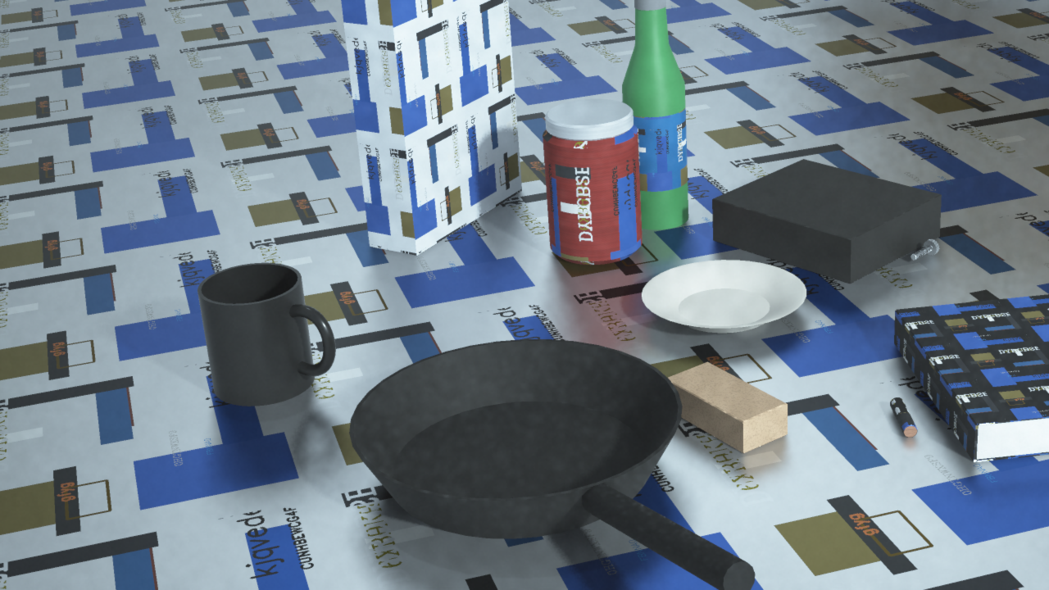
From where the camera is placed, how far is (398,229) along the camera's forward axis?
5.161 ft

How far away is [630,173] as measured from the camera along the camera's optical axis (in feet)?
4.922

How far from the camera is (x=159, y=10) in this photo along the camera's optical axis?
2540 mm

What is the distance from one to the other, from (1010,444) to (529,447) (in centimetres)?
34.5

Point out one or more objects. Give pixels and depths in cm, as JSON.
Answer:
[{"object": "bottle", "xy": [658, 119], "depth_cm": 154.6}, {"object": "box", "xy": [827, 220], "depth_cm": 147.4}]

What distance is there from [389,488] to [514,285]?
1.323 ft

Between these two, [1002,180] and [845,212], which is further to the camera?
[1002,180]

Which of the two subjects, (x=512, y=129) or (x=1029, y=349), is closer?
(x=1029, y=349)

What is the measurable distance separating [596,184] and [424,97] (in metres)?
0.188

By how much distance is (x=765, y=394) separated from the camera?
1.218 metres

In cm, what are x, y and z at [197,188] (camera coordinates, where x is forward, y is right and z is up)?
(178.9, -35.8, 11.6)

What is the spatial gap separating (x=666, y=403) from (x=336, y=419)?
0.875 feet

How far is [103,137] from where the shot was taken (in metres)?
1.978

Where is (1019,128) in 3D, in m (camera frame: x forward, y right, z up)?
(1.787, 0.540, 0.182)

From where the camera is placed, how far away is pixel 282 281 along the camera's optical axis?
1.351 m

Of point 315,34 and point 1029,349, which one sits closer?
point 1029,349

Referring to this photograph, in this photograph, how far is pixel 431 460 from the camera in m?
1.209

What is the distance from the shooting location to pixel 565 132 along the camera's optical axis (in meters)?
1.478
